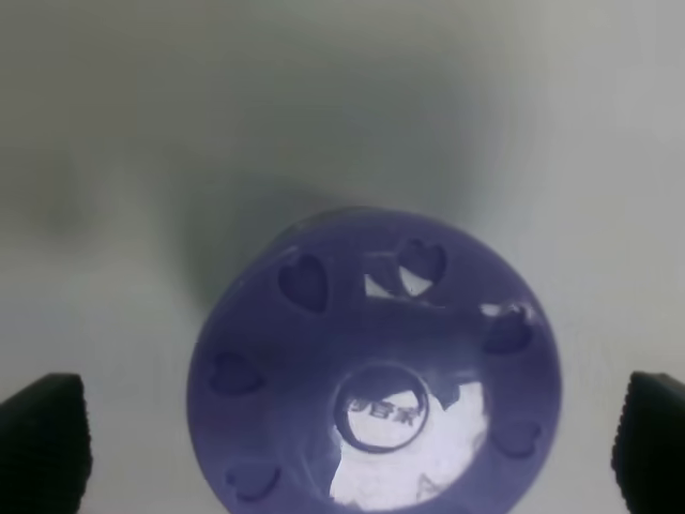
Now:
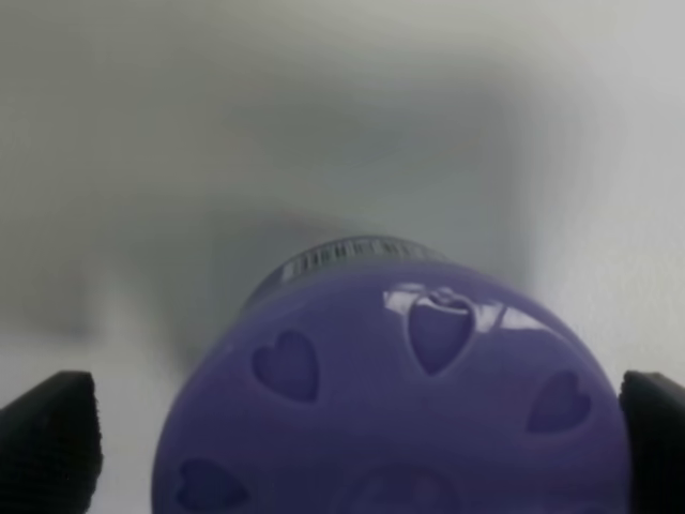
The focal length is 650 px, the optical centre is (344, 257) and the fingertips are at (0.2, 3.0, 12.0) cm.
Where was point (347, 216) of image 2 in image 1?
[350, 194]
